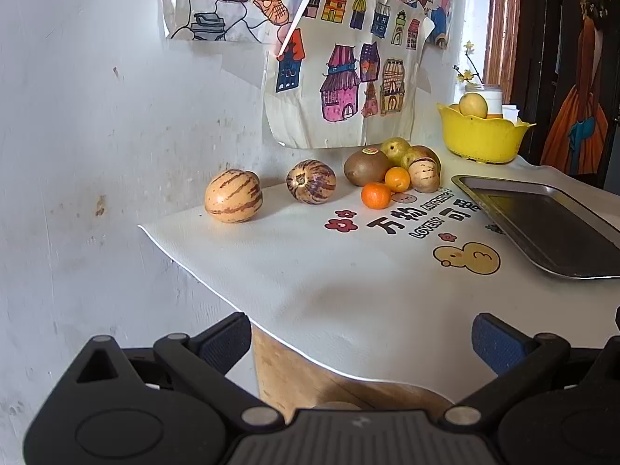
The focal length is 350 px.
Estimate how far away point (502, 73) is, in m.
0.717
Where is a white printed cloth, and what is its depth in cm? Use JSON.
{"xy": [358, 272], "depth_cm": 26.4}
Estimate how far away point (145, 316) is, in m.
0.320
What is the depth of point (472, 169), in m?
0.623
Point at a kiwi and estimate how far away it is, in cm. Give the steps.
Pixel: (365, 166)
Endpoints: (351, 183), (382, 151)
Span in the image = √((382 - 351)² + (183 - 151)²) = 45 px
Real span ≈ 5.8 cm
Distance from the camera = focal length × real span / span in the image = 350 × 5.8 / 45 = 45.1 cm
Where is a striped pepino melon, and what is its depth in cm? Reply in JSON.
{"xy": [234, 196], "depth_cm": 29.0}
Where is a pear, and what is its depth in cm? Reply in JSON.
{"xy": [396, 148], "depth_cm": 51.5}
